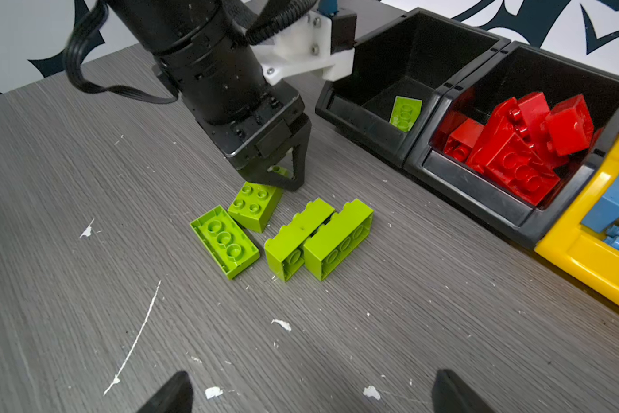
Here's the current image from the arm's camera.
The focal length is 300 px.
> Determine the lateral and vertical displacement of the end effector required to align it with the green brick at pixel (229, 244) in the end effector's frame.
Go 7 centimetres left and 5 centimetres down.
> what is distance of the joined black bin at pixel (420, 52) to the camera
Looks like 39 centimetres.
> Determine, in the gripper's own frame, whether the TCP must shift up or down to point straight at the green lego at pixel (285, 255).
Move the gripper down.
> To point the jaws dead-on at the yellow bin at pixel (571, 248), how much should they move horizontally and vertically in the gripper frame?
Shift 19 centimetres right and 3 centimetres down.
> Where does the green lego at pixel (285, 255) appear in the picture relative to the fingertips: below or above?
In the picture, the green lego at pixel (285, 255) is above the fingertips.
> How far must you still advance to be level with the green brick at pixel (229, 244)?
Around 16 centimetres to go.
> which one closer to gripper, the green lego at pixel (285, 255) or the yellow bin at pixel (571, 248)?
The green lego is closer.
